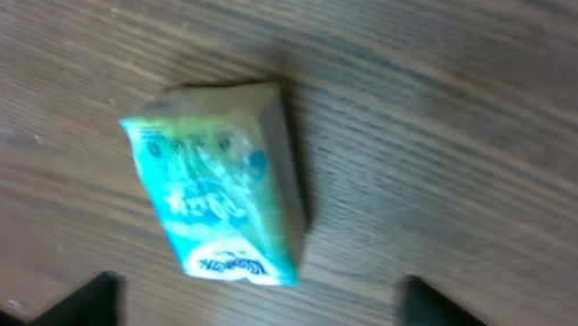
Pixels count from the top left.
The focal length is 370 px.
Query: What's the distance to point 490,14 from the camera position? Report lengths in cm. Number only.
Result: 10.1
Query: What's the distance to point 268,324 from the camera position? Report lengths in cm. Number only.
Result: 20.3
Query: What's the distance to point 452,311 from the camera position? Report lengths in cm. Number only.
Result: 7.4
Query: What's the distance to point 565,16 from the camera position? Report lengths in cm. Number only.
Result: 9.7
